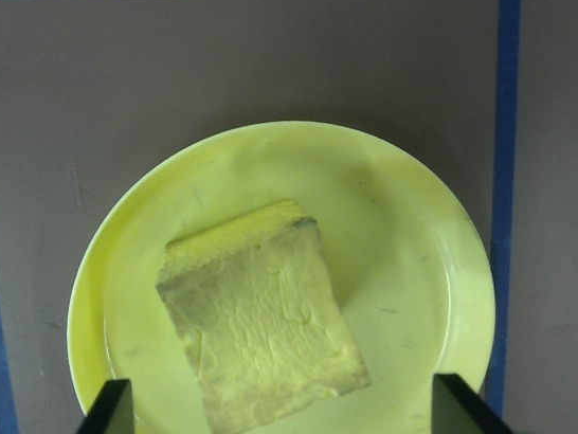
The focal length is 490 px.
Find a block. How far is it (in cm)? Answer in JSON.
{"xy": [262, 317], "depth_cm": 17.1}
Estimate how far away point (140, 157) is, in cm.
21.0
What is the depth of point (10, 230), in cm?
21.0
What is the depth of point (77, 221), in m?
0.212
